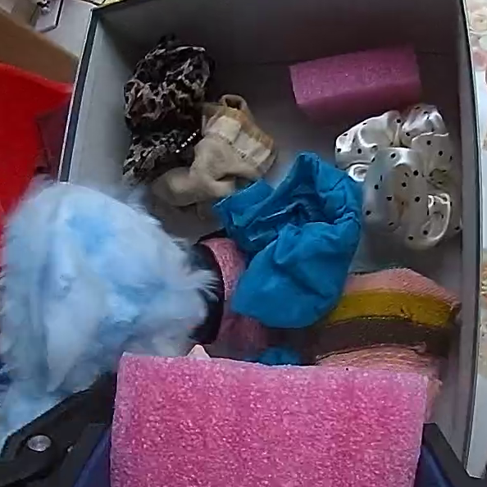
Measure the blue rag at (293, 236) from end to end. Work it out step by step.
Physical span: about 7.3 cm
Opposite edges: (284, 178), (307, 325)
Span in the image = sqrt((307 - 284)^2 + (325 - 178)^2) = 149 px
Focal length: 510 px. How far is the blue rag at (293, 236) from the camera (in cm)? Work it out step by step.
Depth = focal length * physical span / span in the image = 510 * 7.3 / 149 = 25.0 cm
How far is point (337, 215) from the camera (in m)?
0.23
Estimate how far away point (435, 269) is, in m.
0.27
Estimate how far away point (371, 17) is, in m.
0.25
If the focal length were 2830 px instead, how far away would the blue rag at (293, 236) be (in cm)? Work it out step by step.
Depth = focal length * physical span / span in the image = 2830 * 7.3 / 149 = 138.7 cm
